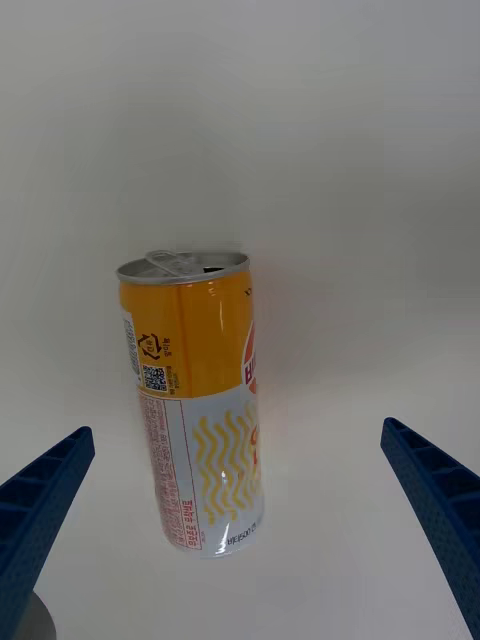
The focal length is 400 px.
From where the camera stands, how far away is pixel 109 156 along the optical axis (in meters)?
0.173

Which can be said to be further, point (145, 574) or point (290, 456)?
point (145, 574)

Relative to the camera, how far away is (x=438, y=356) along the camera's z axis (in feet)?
0.563

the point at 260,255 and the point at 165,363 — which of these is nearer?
the point at 165,363

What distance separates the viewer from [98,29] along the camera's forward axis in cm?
15.6

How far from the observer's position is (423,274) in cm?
16.1

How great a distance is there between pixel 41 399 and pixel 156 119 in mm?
168

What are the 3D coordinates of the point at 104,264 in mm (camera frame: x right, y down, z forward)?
(-64, -29, 191)

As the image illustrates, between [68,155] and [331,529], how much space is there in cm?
23.5

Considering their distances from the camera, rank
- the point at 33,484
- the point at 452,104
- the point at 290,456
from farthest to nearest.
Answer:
the point at 290,456, the point at 452,104, the point at 33,484

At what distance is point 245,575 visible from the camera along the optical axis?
0.245m

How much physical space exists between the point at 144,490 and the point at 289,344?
5.27 inches

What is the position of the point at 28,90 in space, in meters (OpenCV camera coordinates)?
(-0.091, -0.102, 0.170)

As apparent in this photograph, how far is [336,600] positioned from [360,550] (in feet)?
0.147

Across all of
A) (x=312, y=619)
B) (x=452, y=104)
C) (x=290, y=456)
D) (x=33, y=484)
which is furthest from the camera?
(x=312, y=619)

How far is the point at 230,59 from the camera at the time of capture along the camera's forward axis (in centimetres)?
14.9

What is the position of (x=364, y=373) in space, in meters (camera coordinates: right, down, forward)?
(0.060, 0.023, 0.182)

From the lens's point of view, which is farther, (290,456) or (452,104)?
(290,456)

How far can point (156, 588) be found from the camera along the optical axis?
0.269 meters

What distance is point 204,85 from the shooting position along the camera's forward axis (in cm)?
15.5

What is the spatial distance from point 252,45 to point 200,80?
0.023 meters

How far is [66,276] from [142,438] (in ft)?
0.324

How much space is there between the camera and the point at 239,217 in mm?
170
